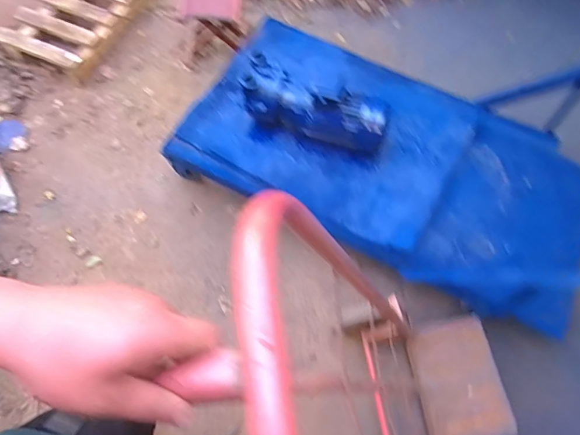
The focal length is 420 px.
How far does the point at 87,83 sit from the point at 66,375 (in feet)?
6.231

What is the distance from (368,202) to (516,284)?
50.9cm

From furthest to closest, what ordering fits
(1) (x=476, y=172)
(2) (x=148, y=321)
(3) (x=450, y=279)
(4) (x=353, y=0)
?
(4) (x=353, y=0)
(1) (x=476, y=172)
(3) (x=450, y=279)
(2) (x=148, y=321)

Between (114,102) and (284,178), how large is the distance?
0.873 meters

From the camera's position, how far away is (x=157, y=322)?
0.291 meters

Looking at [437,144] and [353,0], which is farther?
[353,0]

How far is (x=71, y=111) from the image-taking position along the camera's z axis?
1799 mm

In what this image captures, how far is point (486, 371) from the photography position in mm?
1285

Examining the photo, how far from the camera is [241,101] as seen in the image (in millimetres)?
1574

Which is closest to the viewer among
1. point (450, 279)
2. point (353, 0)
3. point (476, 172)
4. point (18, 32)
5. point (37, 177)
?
point (450, 279)

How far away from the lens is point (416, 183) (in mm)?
1459

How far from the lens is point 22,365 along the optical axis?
0.839 ft

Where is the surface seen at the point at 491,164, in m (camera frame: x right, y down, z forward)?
(0.746, -0.198, 1.544)

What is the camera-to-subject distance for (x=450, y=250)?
1.362 metres

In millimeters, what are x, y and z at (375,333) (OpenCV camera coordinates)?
(264, 358, 1289)

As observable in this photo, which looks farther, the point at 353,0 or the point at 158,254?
the point at 353,0

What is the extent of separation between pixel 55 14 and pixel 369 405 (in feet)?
6.789

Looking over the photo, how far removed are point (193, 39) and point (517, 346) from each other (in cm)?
188.8

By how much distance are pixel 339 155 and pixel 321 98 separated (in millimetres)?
226

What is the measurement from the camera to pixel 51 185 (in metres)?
1.625

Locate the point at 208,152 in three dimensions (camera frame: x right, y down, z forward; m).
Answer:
(-0.301, -0.241, 1.543)

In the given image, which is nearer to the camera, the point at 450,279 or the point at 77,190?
the point at 450,279

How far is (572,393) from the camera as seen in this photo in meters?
1.446
